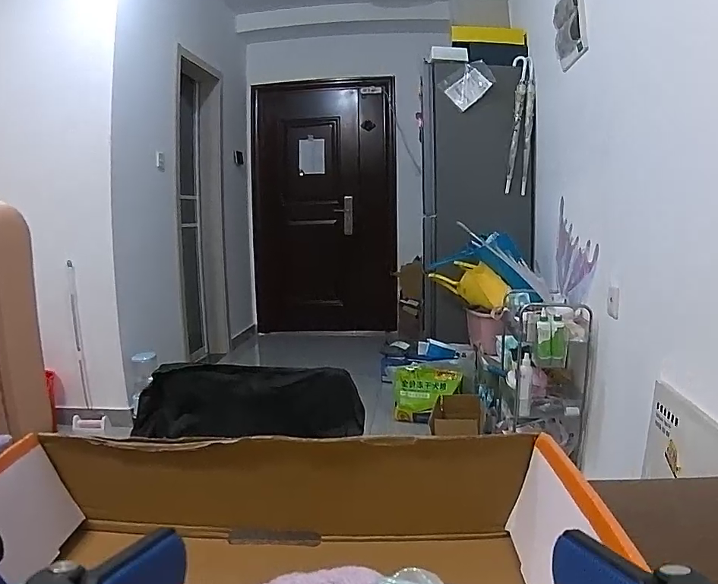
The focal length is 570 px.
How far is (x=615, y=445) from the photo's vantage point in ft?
4.89

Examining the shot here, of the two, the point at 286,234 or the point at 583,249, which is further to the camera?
the point at 286,234

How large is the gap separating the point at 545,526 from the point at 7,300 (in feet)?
1.34

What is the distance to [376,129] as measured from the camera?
449.5 cm

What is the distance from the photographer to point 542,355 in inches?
67.61

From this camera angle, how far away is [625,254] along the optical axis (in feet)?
4.91

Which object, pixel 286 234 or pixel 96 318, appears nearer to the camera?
pixel 96 318

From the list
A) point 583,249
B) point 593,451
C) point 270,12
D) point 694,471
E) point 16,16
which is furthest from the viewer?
point 270,12

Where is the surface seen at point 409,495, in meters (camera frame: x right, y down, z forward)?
(0.030, 0.119, 0.319)

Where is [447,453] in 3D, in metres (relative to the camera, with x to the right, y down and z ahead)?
(0.052, 0.093, 0.316)

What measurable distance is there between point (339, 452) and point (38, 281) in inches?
108.13

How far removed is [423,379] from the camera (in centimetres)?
247.6

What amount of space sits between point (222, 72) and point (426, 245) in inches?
88.14

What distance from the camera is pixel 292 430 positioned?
3.566 feet

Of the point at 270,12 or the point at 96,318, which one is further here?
the point at 270,12

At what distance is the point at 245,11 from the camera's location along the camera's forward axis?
163.15 inches

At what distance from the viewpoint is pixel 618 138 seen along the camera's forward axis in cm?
153.4

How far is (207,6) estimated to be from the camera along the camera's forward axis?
359.8cm

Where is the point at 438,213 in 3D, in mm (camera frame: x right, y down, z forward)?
(391, -401, 2816)

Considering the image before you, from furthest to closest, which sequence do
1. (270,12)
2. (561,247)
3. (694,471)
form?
(270,12)
(561,247)
(694,471)

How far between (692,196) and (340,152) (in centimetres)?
369.1

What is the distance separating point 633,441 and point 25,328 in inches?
56.63

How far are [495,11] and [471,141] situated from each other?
118.6 cm
